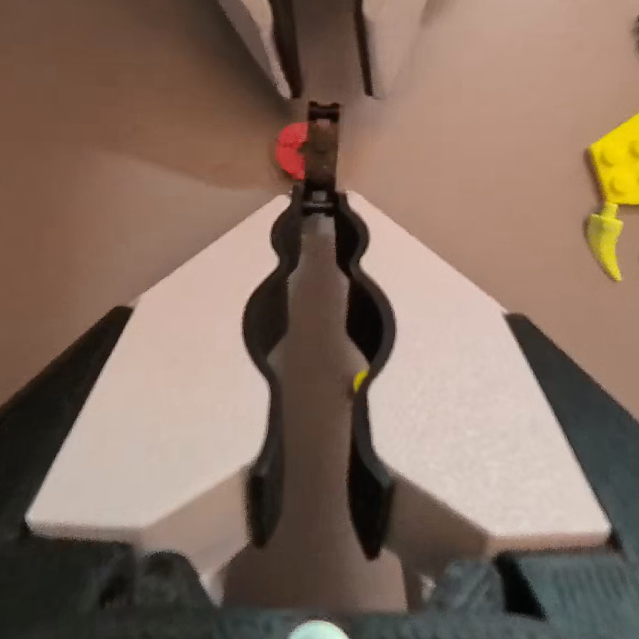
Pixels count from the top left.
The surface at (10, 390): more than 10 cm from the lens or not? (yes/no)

Yes

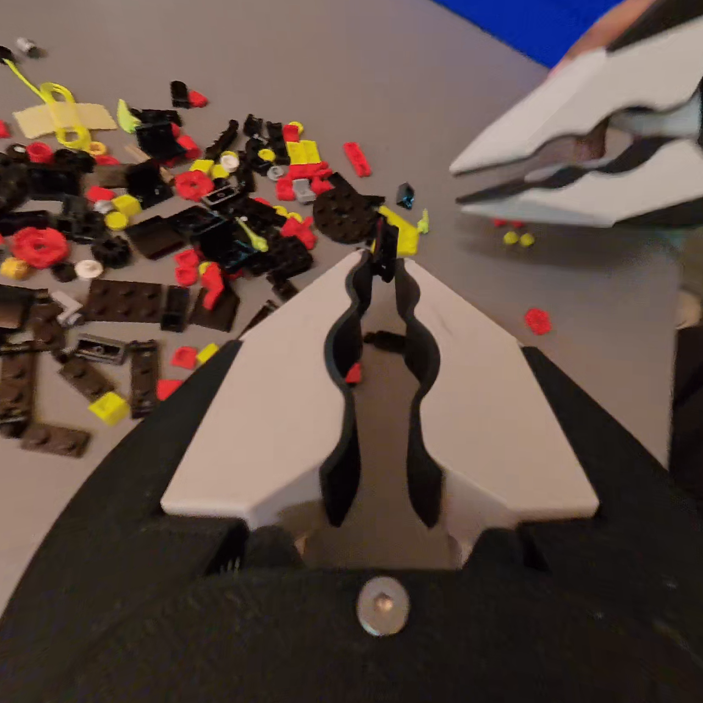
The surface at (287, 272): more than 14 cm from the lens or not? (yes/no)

Yes

